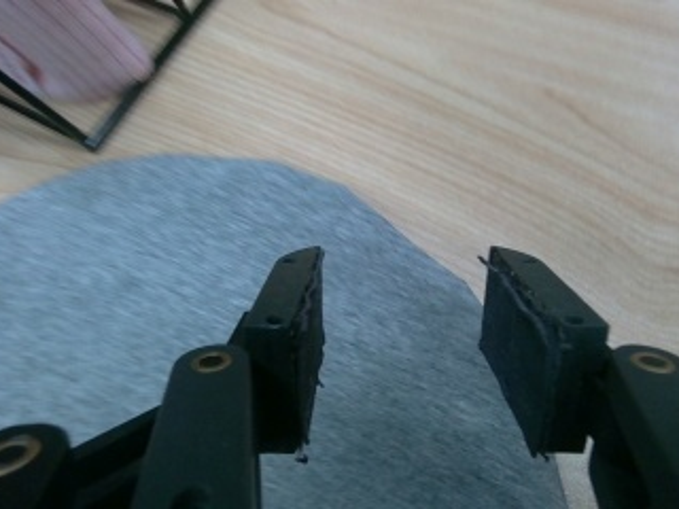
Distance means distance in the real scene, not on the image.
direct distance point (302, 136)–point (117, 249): 7.1 centimetres.
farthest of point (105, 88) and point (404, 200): Point (105, 88).
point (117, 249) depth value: 15.2 centimetres.
